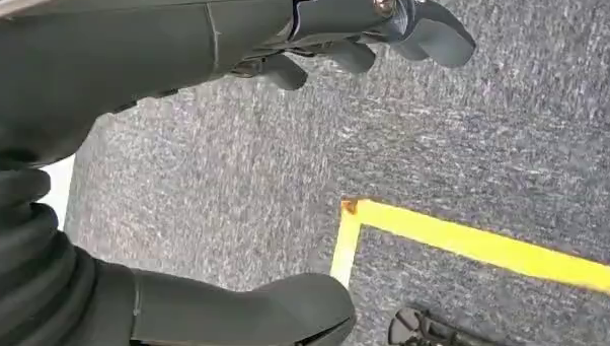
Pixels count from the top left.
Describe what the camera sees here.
A dark robotic hand reaches in from the left, above a speckled grey carpet. Yellow tape on the floor forms a corner, with a small reddish-brown mark where the strips meet. Part of a black object shows at the bottom edge.
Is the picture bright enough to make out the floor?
Yes, the floor is well lit and easy to make out, though the image is a little soft.
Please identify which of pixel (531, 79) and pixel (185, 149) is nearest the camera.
pixel (531, 79)
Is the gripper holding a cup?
No, there's no cup in the gripper's grasp.
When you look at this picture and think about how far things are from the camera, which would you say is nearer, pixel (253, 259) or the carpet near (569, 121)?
the carpet near (569, 121)
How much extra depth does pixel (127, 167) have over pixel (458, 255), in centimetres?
65.8 cm
